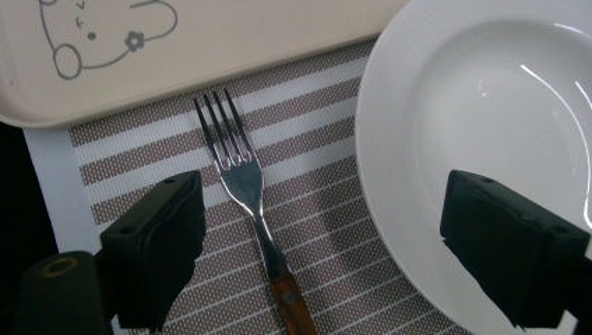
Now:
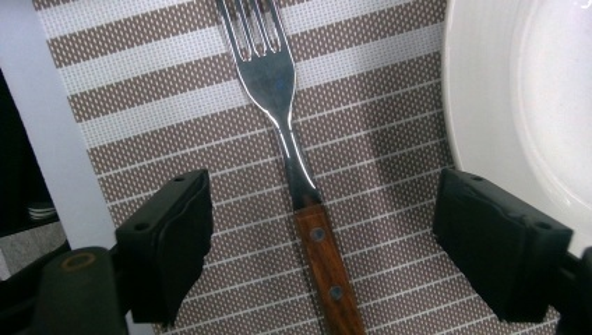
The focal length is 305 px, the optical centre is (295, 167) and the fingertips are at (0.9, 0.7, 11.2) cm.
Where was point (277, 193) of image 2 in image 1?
[255, 267]
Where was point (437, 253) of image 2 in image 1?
[388, 305]
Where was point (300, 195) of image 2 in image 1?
[274, 266]
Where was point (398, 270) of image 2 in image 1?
[353, 326]
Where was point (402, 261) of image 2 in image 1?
[356, 318]
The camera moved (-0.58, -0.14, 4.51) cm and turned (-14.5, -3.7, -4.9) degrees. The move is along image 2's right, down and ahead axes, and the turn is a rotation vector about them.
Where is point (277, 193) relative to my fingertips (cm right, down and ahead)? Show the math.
Same point in image 1: (255, 267)
Lens distortion: small, but the parallax is too slight for a reliable depth
Depth by eye: about 13.3 cm
Right of the camera = (x - centre x) * depth / focal length = (277 - 295) * 13.3 / 305 = -0.8 cm
Down from the camera = (y - centre y) * depth / focal length = (193 - 167) * 13.3 / 305 = 1.1 cm
Offset = (right, down, depth) - fingertips = (-0.8, 1.1, 13.3) - (0.9, 0.7, 11.2) = (-1.7, 0.4, 2.1) cm
Between the fingers? no
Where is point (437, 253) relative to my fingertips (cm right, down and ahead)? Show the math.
Same point in image 1: (388, 305)
Lens distortion: small
With the camera's turn undone = (388, 305) rotated by (14.5, 3.7, 4.9) degrees = (393, 229)
Parallax in x = 393 - 437 = -44 px
Pixels from centre = 393 - 295 = 98 px
Depth = (focal length * move right - pixels from centre * move ahead) / parallax = (305 * (-0.58) - 98 * 4.51) / (-44) = (-176.9 - 441.98) / (-44) = -618.88 / (-44) = 14.1 cm
Right of the camera = (x - centre x) * depth / focal length = (437 - 295) * 14.1 / 305 = 6.6 cm
Down from the camera = (y - centre y) * depth / focal length = (253 - 167) * 14.1 / 305 = 4.0 cm
Offset = (right, down, depth) - fingertips = (6.6, 4.0, 14.1) - (0.9, 0.7, 11.2) = (5.7, 3.3, 2.9) cm
Between the fingers? no
